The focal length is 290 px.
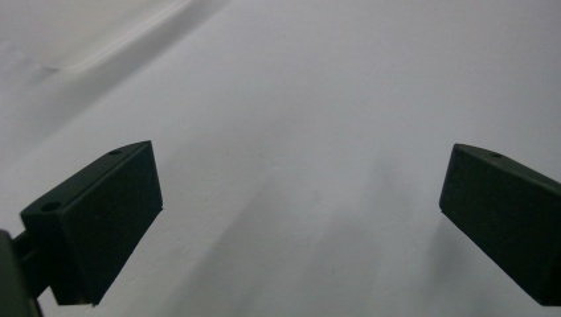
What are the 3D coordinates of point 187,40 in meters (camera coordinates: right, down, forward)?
(-0.066, -0.084, 0.201)

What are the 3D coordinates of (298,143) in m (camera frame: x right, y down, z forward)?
(0.009, -0.008, 0.149)

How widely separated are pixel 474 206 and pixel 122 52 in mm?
225

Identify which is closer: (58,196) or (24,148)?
(58,196)

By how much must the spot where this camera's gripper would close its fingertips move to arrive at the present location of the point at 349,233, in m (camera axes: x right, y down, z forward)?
(0.020, 0.030, 0.011)

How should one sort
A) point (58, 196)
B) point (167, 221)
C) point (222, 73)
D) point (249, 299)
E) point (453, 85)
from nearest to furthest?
point (58, 196) → point (249, 299) → point (167, 221) → point (453, 85) → point (222, 73)

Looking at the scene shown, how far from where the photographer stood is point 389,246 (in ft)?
0.389

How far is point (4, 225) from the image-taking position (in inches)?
5.60

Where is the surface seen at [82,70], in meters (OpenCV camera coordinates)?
(-0.137, -0.061, 0.197)

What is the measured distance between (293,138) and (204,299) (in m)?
0.085

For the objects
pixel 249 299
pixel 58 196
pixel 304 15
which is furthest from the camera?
pixel 304 15

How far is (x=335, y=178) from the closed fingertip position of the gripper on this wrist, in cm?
3.0

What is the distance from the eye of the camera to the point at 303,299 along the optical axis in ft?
0.368

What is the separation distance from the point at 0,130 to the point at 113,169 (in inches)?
6.70

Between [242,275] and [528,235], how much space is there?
3.75 inches

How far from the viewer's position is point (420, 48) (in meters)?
0.174

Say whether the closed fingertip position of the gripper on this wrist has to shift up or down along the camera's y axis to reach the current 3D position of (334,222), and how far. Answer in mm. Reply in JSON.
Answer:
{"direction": "down", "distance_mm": 26}

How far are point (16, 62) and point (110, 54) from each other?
2.91 inches

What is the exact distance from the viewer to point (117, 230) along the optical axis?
0.071 meters

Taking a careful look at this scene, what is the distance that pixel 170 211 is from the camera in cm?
13.7

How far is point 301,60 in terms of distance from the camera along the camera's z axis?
17.9 centimetres

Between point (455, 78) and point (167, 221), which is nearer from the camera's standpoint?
point (167, 221)

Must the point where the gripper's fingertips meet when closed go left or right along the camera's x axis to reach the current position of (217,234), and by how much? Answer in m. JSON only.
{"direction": "left", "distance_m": 0.038}

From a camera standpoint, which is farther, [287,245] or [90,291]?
[287,245]

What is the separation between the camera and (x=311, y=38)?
18.8 centimetres

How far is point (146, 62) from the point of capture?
19.4 centimetres

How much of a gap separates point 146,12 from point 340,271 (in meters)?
0.213
